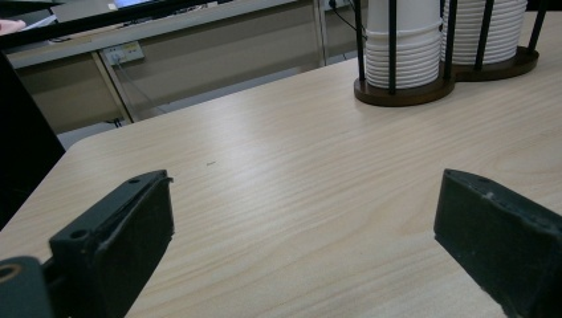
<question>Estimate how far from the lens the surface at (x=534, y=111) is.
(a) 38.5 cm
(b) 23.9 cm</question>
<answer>b</answer>
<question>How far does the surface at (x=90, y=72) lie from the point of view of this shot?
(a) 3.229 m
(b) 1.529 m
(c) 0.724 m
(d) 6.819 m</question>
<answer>b</answer>
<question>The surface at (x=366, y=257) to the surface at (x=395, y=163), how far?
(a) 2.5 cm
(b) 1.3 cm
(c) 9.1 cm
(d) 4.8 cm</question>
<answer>c</answer>
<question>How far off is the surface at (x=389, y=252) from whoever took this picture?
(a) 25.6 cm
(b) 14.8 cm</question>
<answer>b</answer>
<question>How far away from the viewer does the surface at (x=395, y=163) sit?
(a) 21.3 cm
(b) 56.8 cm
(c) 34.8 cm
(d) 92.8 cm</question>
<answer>a</answer>
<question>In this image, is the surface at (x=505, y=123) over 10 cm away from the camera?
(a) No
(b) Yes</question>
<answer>b</answer>
